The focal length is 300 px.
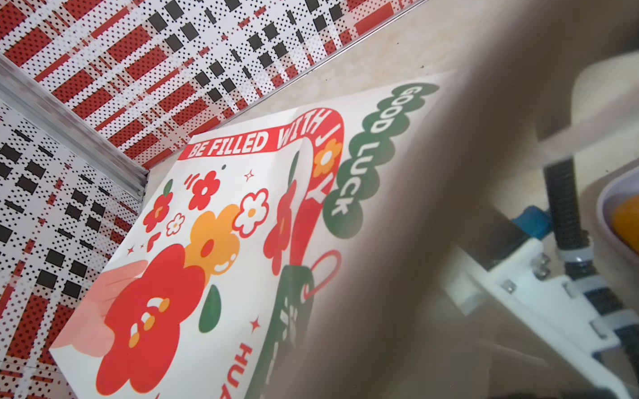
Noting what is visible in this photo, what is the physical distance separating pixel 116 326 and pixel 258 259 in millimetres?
131

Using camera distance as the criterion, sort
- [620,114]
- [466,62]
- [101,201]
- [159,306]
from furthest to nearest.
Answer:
1. [101,201]
2. [466,62]
3. [620,114]
4. [159,306]

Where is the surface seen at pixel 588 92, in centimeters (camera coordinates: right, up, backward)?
(23.9, 9.1, -28.5)

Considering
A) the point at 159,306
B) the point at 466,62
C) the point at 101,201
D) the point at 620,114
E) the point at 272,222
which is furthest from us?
the point at 101,201

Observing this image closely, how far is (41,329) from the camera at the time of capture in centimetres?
34.4

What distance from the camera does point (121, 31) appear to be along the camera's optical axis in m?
0.42

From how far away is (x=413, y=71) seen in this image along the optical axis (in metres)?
0.40

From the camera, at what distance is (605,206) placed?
0.23 m

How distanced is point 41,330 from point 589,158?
58.3cm

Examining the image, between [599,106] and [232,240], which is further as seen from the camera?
[599,106]

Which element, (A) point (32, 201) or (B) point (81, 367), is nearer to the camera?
(B) point (81, 367)

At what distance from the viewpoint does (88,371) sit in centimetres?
19.8

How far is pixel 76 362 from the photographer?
20.8 centimetres

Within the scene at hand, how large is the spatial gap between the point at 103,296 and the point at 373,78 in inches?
15.27

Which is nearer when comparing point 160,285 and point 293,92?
point 160,285

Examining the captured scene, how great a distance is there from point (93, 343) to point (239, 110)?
0.44 m

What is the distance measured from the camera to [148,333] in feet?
0.61

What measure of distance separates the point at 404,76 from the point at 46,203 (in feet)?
1.74

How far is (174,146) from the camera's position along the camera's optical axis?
0.58 m

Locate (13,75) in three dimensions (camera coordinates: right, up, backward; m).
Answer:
(-0.444, 0.168, -0.398)

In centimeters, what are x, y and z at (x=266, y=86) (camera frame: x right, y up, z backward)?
(-10.0, 19.9, -55.4)

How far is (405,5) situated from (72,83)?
1.868 feet

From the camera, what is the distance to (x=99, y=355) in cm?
20.1
